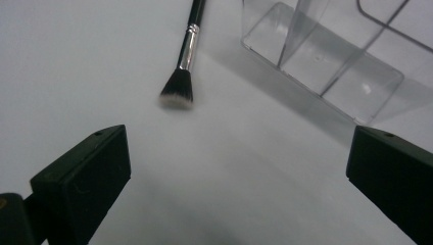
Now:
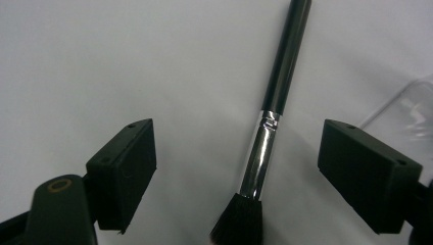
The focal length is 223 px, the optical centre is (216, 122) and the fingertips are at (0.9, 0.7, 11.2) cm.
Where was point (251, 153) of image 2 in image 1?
[183, 46]
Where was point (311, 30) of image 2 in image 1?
out of view
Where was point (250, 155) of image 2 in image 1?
[183, 47]
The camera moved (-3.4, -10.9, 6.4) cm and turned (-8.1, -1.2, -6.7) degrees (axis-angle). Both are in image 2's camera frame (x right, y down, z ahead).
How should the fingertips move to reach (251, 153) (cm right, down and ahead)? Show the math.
Match in image 1: (183, 46)
Lens distortion: small
Corrected for the turn = (183, 46) rotated by (8.1, 1.2, 6.7) degrees = (197, 6)
Disparity in y = 6 − 153 = -147 px
Pixels from centre = 6 − 122 = -116 px
Depth = (focal length × move down − pixels from centre × move ahead) ÷ disparity = (223 × (-10.9) − (-116) × 6.4) ÷ (-147) = (-2430.7 − (-742.4)) ÷ (-147) = -1688.3 ÷ (-147) = 11.5 cm
Right of the camera = (x − centre x) × depth ÷ focal length = (251 − 216) × 11.5 ÷ 223 = 1.8 cm
Down from the camera = (y − centre y) × depth ÷ focal length = (153 − 122) × 11.5 ÷ 223 = 1.6 cm
Offset = (right, down, depth) − fingertips = (1.8, 1.6, 11.5) − (0.9, 0.7, 11.2) = (0.9, 0.9, 0.3) cm
Is that point where the fingertips would close? yes
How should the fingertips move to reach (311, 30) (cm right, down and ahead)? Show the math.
Match in image 1: out of view, so can't triangulate
Estimated depth ≈ 13.2 cm
Right of the camera = (x − centre x) × depth ÷ focal length = (311 − 216) × 13.2 ÷ 223 = 5.6 cm
Down from the camera = (y − centre y) × depth ÷ focal length = (30 − 122) × 13.2 ÷ 223 = -5.4 cm
Offset = (right, down, depth) − fingertips = (5.6, -5.4, 13.2) − (0.9, 0.7, 11.2) = (4.7, -6.1, 2.0) cm
Is that point where the fingertips would close? no
